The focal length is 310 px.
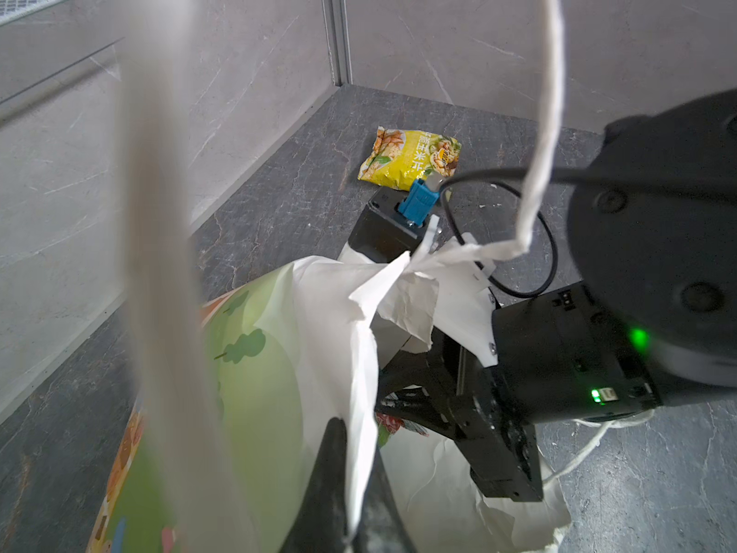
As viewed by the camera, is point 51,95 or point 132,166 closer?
point 51,95

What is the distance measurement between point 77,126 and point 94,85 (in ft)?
0.16

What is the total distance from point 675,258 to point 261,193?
0.51 meters

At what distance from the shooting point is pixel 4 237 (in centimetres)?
30.4

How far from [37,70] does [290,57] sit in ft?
1.30

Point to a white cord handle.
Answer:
(547,134)

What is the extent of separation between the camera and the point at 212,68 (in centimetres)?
44.2

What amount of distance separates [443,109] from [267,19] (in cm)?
35.1

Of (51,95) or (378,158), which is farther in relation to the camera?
(378,158)

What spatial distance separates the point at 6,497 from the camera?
0.970ft

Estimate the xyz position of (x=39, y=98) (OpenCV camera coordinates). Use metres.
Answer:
(-0.340, -0.171, 0.291)

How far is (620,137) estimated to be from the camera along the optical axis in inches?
3.58

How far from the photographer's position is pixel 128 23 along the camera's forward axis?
333mm

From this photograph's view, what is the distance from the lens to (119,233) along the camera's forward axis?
40.4 centimetres

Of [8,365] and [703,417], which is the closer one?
[703,417]

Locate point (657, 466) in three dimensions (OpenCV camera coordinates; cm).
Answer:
(24.9, 15.4, 29.3)

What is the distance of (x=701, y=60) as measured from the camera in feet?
1.53

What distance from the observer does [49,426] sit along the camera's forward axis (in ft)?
1.08
